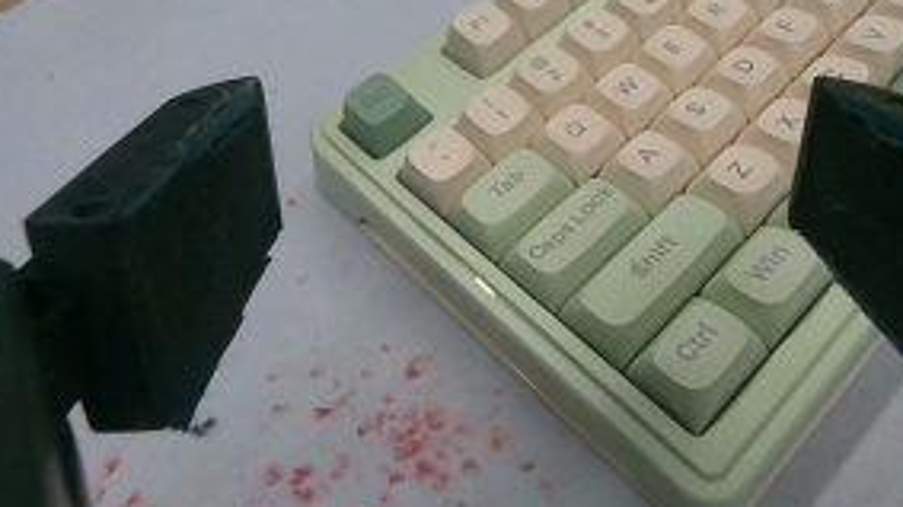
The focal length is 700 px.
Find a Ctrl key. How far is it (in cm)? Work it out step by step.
Position in the image: (690, 371)
Endpoints: (662, 402), (735, 319)
Apparent span = √((735 - 662)² + (402 - 319)²) = 111 px
True span ≈ 2.2 cm
Distance from the camera = focal length · true span / apparent span = 700 · 2.2 / 111 = 13.9 cm
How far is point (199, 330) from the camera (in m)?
0.08
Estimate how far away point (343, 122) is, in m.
0.19
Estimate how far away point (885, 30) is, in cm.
17.4
